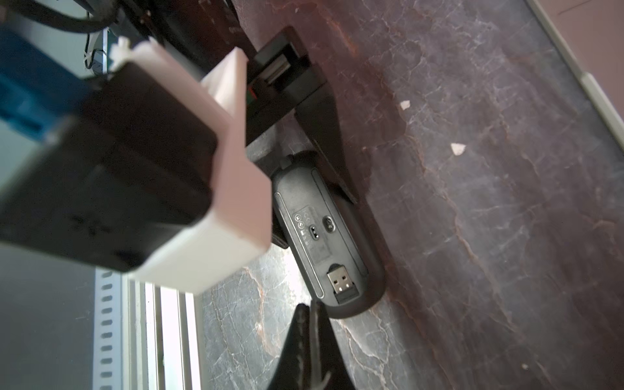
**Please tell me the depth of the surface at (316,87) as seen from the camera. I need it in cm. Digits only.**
10.7

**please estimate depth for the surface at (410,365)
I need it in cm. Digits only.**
14.2

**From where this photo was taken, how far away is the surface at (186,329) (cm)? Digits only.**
19.6

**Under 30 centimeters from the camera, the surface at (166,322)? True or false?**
true

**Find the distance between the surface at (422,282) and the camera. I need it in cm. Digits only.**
14.8

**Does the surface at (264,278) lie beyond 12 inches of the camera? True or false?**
false

